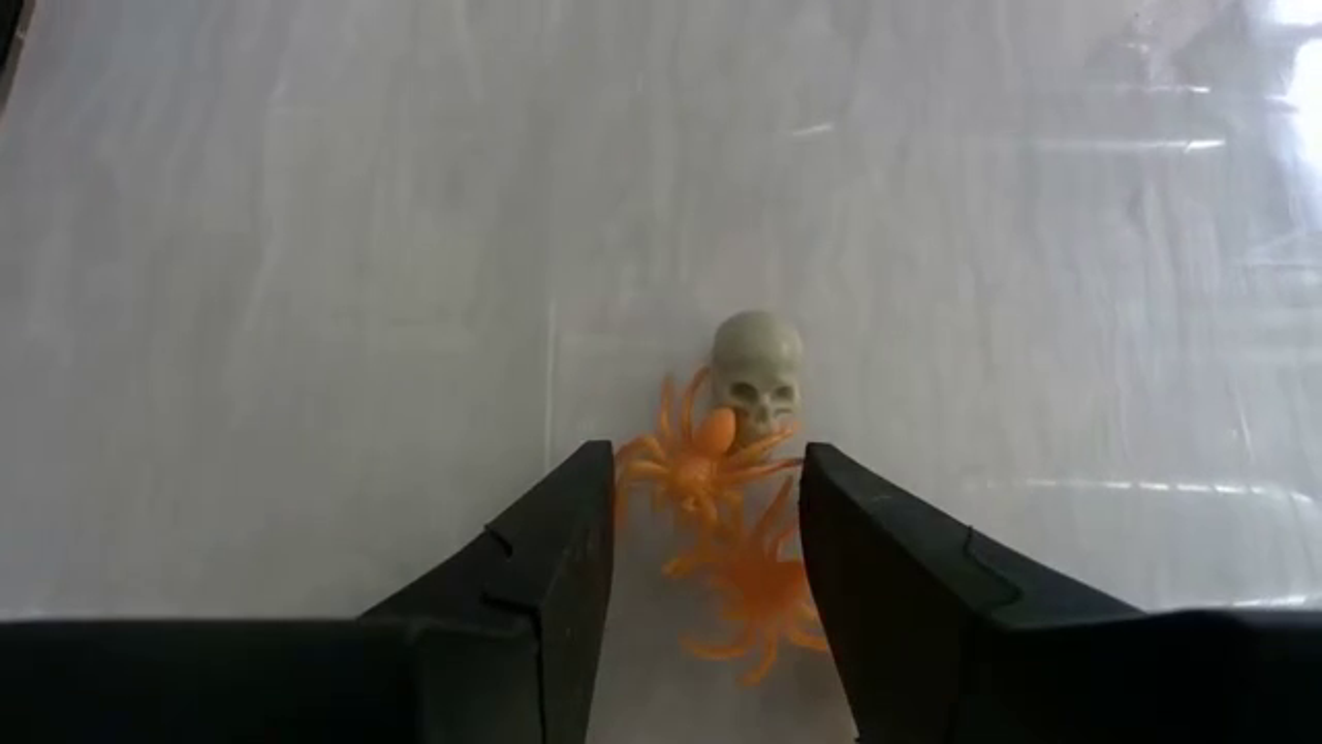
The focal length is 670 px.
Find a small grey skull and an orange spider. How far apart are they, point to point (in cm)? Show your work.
Small grey skull: pixel (757, 368), depth ~ 11.6 cm
Orange spider: pixel (699, 459), depth ~ 11.2 cm
Offset across the image ~ 1.8 cm
Depth offset = 11.6 - 11.2 = 0.4 cm
Straight-line distance = sqrt(offset across the image**2 + depth offset**2) = sqrt(1.8**2 + 0.4**2) = 1.8 cm
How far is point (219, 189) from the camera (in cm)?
12.4
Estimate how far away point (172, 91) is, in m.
0.129
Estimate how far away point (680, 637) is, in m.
0.109
